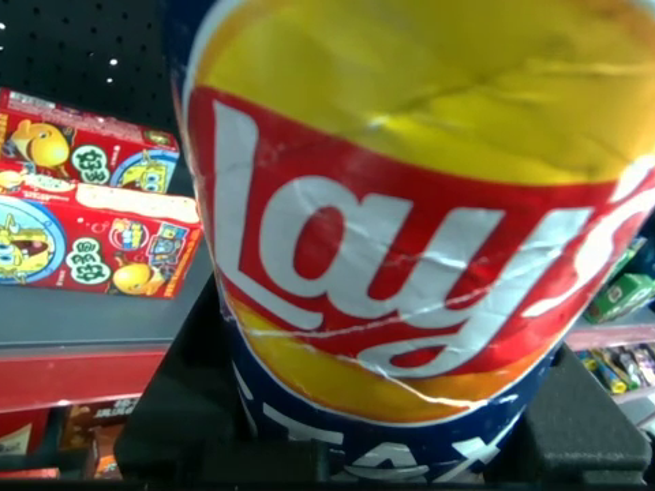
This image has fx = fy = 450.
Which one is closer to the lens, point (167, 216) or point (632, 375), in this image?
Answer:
point (167, 216)
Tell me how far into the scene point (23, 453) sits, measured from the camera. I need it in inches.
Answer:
28.1 inches
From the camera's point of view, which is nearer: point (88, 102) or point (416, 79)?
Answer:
point (416, 79)
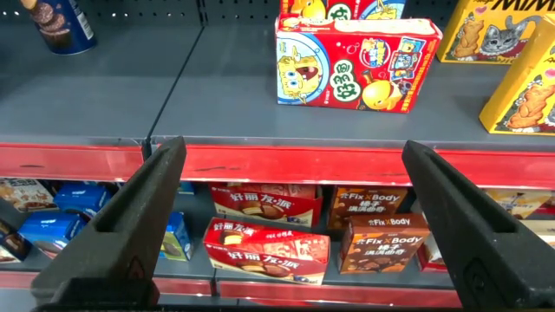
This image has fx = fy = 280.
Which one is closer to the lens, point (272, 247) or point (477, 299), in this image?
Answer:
point (477, 299)
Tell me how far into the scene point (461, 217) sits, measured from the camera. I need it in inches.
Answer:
3.3 inches
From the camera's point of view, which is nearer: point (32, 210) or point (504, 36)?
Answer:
point (504, 36)
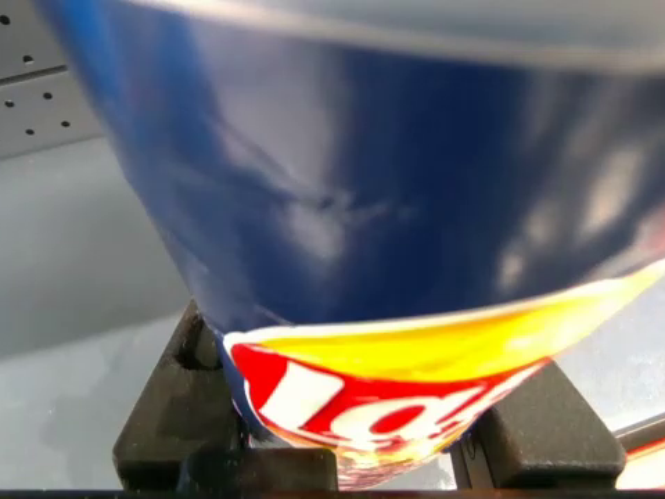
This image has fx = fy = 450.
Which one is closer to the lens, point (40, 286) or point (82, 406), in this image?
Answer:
point (82, 406)
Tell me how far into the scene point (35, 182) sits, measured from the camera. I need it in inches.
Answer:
11.2 inches
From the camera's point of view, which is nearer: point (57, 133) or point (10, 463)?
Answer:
point (10, 463)
